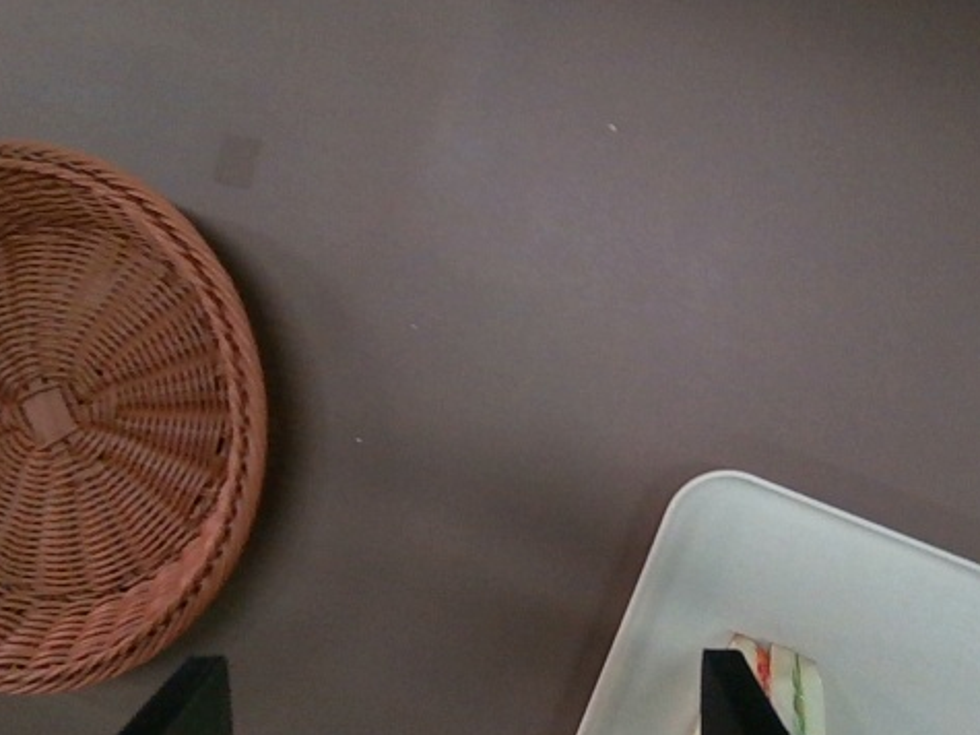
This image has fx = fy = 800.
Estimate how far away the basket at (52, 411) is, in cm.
42.1
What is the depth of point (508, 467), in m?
0.445
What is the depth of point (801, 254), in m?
0.423
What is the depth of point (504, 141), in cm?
44.4
